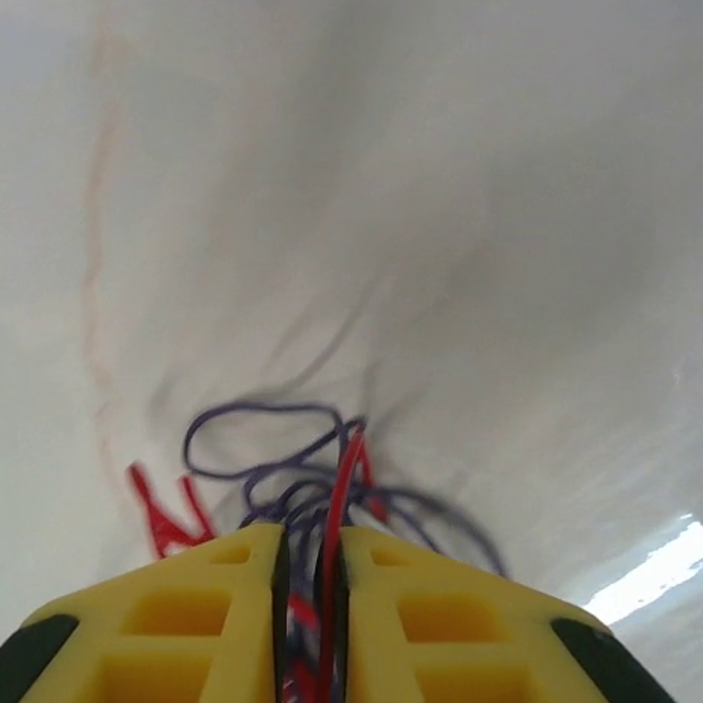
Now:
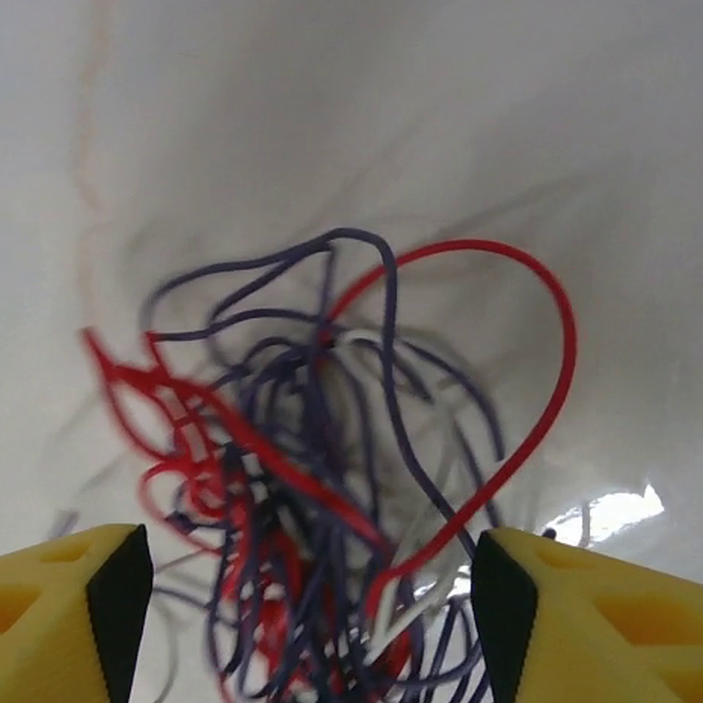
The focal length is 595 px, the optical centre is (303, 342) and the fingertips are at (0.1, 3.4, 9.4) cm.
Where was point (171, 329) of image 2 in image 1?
[203, 464]
